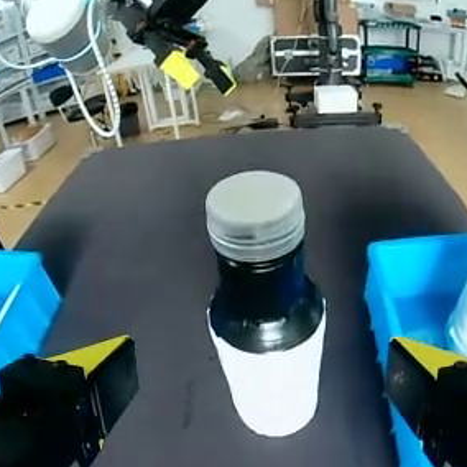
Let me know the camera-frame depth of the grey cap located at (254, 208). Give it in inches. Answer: 5.3 in
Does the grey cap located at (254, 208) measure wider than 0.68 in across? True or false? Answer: true
